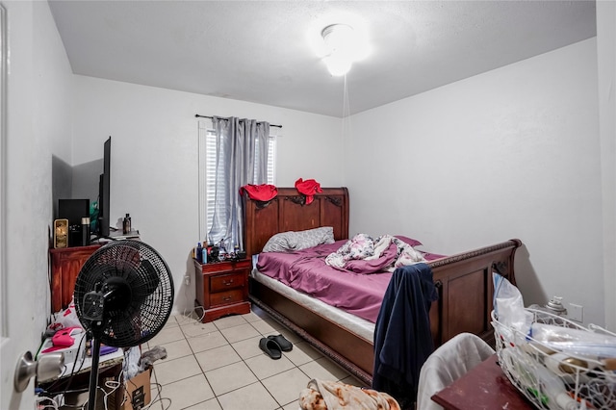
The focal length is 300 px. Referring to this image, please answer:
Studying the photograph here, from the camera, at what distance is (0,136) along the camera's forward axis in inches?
21.8

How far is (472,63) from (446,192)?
1.32 m

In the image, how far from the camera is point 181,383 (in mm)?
2180

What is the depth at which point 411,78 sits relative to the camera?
10.3 ft

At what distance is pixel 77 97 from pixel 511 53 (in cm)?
410

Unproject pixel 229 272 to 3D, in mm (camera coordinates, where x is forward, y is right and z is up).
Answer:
(3365, -893, -773)

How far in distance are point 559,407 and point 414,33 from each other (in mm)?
2384

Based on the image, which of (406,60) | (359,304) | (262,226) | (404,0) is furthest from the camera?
(262,226)

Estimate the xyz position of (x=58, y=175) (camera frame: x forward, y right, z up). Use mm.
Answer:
(2320, -1961, 231)

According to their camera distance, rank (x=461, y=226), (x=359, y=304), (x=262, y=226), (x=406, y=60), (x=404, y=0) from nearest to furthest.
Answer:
1. (x=404, y=0)
2. (x=359, y=304)
3. (x=406, y=60)
4. (x=461, y=226)
5. (x=262, y=226)

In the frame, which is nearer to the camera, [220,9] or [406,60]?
[220,9]

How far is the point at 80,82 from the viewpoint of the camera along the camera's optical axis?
116 inches

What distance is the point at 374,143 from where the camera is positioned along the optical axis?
425 centimetres

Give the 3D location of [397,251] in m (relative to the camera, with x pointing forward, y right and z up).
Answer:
(2.95, 0.89, -0.47)

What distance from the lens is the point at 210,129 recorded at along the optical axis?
3.67 meters

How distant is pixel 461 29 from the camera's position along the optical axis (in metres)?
2.21

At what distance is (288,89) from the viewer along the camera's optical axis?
345 centimetres

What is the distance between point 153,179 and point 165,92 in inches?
39.6

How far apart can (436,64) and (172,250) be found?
343 centimetres

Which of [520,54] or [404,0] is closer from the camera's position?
[404,0]

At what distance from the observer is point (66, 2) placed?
6.19ft

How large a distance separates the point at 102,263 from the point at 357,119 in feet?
13.4

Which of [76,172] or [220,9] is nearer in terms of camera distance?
[220,9]
